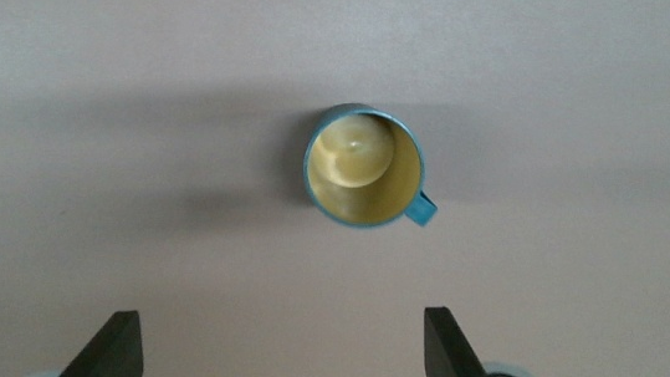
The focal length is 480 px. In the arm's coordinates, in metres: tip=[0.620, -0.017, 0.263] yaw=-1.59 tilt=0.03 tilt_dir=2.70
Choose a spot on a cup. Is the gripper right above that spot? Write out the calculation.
Cup: at (364, 157)
Spot straight below the gripper: (303, 177)
Error right in the picture ~ 0.052 m
Error up in the picture ~ 0.006 m
Picture right, in the arm's axes = (cos(yaw), sin(yaw)) = (cos(-1.59), sin(-1.59)) = (-0.019, -1.000)
Picture up, in the arm's axes = (-sin(yaw), cos(yaw)) = (1.000, -0.019)
Move = error right * picture right + error up * picture up = 0.052 * (-0.019, -1.000) + 0.006 * (1.000, -0.019) = (0.005, -0.052) m
Goal = tip + move = (0.620, -0.017) + (0.005, -0.052) = (0.625, -0.069) m
Distance to move = sqrt(0.005**2 + (-0.052)**2) = 0.052 m
Lined up (within 0.02 m)? 0.052 >= 0.02, so no
